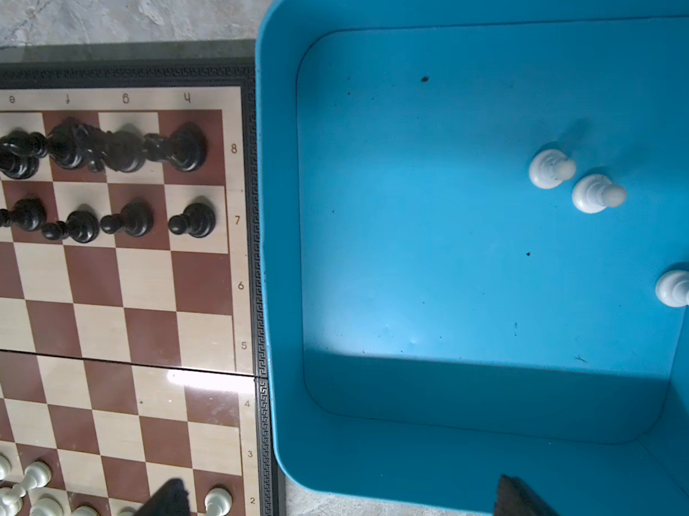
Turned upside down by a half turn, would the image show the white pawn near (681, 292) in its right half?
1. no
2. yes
1
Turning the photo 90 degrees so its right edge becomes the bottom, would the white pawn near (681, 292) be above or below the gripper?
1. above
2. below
2
